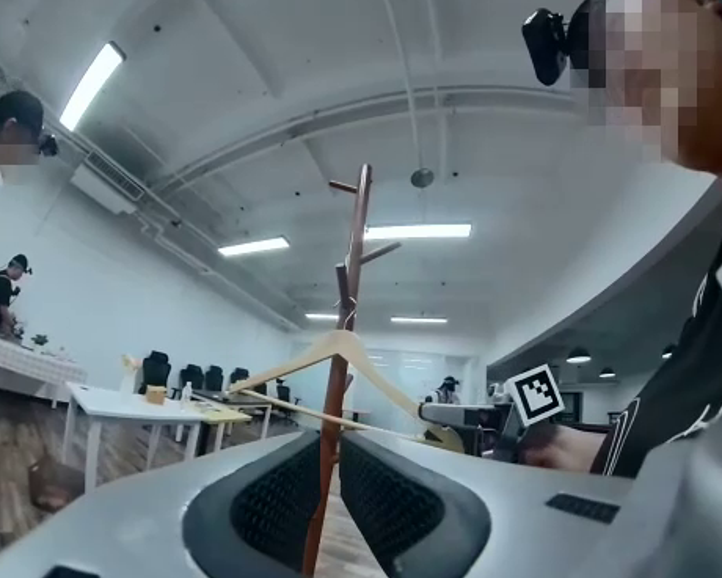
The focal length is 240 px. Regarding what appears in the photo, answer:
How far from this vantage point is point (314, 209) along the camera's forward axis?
3.513m

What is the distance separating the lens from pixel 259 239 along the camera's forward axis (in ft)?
9.566

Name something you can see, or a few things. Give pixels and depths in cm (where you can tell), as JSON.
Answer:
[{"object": "coat rack", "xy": [360, 230], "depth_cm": 53.3}, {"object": "hanger", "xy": [344, 351]}]

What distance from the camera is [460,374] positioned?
5.037m

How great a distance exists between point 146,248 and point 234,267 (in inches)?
72.57

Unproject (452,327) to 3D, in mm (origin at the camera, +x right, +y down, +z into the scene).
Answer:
(2171, 870, 5468)

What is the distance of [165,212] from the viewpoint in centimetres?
278.4

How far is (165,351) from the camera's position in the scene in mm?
3112

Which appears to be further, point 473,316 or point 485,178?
point 473,316

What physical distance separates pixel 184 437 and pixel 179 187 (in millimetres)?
3510

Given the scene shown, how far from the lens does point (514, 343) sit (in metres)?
3.907

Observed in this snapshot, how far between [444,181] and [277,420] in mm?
6090

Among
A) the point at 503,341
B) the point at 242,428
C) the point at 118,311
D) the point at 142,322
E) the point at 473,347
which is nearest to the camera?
the point at 118,311

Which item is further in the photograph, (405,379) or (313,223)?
(405,379)

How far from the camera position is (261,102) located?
1.849 meters

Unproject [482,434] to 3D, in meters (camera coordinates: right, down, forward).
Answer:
(0.175, 0.194, 0.281)

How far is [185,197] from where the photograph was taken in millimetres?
3106

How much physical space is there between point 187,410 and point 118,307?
250.5 centimetres
